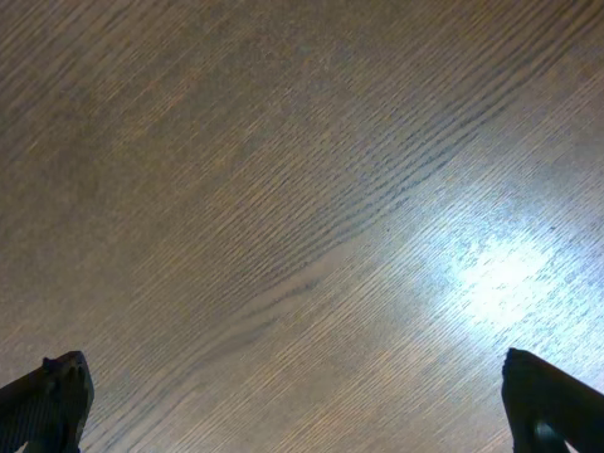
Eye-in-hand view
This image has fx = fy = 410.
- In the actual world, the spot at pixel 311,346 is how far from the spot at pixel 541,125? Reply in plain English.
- It comes to 200 millimetres.
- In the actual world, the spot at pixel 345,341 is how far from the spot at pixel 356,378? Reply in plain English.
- It comes to 28 millimetres.
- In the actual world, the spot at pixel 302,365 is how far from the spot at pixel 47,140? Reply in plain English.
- It comes to 201 millimetres.
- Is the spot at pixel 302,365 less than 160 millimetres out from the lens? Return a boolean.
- false
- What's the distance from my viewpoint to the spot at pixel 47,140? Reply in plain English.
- The depth is 215 millimetres.
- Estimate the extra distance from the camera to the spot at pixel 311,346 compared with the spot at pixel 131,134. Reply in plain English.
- Something like 42 millimetres.
